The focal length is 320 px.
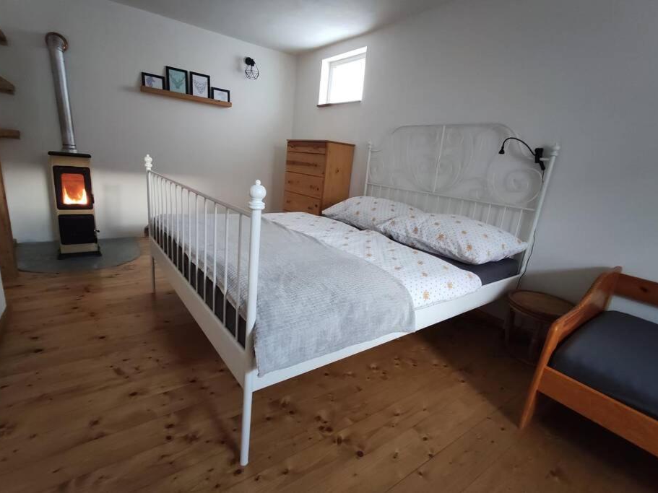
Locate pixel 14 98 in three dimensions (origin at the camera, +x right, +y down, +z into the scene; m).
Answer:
(-2.80, -1.32, 2.83)

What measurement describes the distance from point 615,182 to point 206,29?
154 inches

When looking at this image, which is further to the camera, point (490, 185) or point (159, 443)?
point (490, 185)

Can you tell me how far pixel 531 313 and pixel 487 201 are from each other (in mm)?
878

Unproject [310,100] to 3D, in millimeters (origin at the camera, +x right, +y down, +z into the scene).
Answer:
(-227, -1822, 4016)

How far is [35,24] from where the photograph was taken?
2791 millimetres

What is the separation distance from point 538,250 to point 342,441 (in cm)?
177

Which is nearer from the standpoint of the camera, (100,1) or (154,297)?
(154,297)

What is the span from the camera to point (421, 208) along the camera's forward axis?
2813 millimetres

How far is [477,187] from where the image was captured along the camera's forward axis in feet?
7.98

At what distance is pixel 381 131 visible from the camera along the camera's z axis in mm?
3116

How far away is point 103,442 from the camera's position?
123 centimetres

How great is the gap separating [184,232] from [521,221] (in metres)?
2.18

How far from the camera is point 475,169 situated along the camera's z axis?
7.97 ft

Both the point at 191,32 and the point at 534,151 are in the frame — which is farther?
the point at 191,32

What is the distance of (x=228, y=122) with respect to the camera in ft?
12.9

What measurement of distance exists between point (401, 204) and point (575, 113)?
1.21m

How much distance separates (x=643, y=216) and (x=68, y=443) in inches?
113

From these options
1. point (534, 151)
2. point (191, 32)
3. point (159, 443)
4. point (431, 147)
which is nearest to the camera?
point (159, 443)

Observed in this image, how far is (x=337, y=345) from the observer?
1204 millimetres

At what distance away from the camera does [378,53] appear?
10.1 feet

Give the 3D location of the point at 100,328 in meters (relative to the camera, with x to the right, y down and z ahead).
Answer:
(-1.40, 0.50, 1.95)

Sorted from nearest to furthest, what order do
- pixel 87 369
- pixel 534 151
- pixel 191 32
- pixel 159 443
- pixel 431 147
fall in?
1. pixel 159 443
2. pixel 87 369
3. pixel 534 151
4. pixel 431 147
5. pixel 191 32
